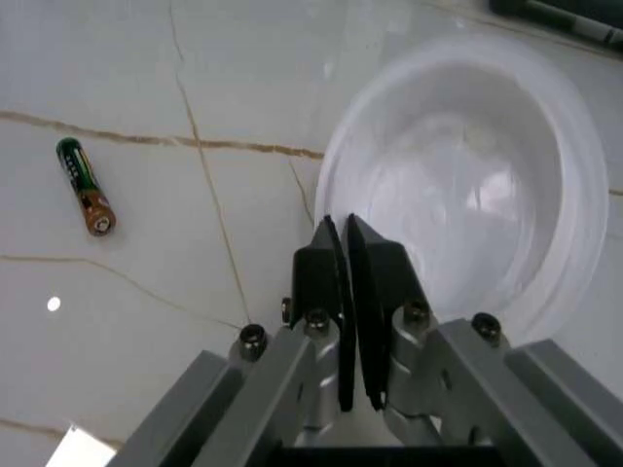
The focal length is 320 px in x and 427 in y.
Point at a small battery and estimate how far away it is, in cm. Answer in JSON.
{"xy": [86, 186], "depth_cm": 12.9}
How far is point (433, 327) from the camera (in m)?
0.08
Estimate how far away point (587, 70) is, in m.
0.31
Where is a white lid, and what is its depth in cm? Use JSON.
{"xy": [486, 185], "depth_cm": 14.0}
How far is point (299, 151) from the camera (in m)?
0.18
